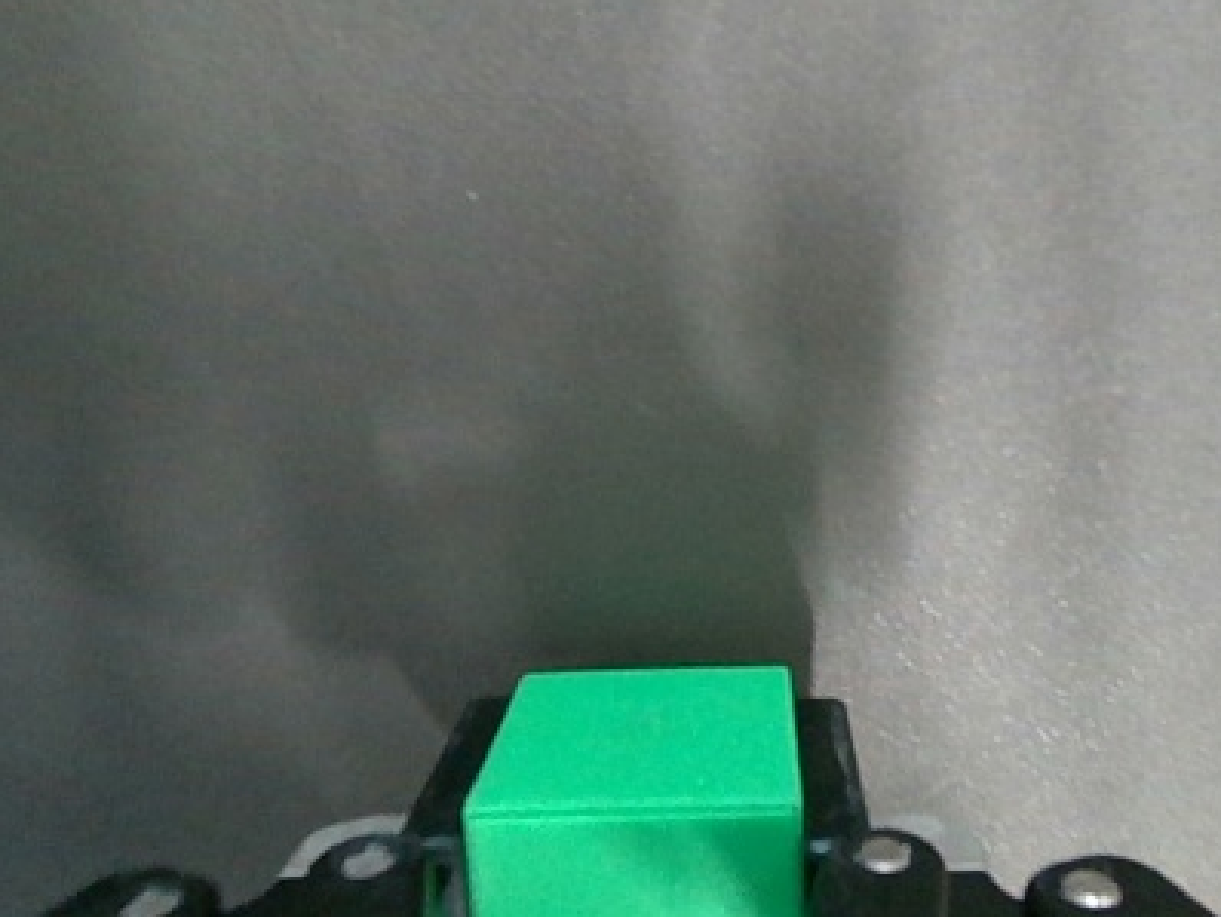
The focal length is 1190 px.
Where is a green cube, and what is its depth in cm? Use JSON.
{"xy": [633, 814], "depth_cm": 11.7}
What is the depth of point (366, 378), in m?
0.151
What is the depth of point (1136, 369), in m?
0.154
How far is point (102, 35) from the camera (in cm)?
13.7
